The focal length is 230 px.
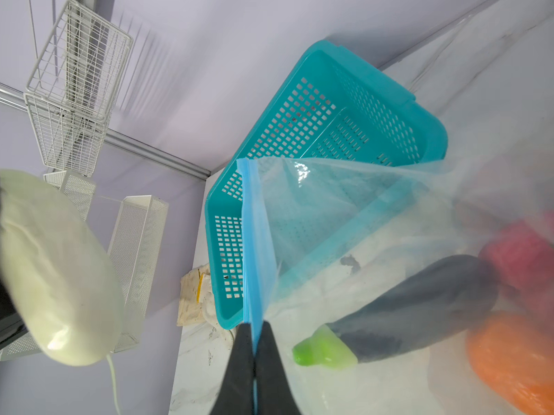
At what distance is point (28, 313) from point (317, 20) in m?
0.423

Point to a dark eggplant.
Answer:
[420,305]

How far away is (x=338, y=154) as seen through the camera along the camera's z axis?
0.396 m

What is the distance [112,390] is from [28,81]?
2.207ft

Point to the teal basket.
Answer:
(355,107)

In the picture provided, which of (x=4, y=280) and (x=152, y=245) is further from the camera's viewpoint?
(x=152, y=245)

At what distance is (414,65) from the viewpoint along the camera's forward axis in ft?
1.111

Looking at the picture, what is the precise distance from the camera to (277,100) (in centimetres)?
38.1

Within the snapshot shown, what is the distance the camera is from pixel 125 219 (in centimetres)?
60.2

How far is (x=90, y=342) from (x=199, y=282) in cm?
49.9

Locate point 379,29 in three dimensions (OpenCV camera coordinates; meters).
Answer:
(0.145, -0.240, 0.345)

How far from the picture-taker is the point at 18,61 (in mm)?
404

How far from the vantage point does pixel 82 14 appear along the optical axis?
293 millimetres

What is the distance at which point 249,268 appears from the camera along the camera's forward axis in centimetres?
9.0

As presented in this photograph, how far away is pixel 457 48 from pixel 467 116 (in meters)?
0.091

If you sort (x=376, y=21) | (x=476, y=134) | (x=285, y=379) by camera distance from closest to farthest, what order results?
(x=285, y=379), (x=476, y=134), (x=376, y=21)

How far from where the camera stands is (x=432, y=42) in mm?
328

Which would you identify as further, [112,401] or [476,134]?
[112,401]

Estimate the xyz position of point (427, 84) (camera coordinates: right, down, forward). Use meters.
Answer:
(0.192, -0.150, 0.321)

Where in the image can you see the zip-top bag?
(319,222)
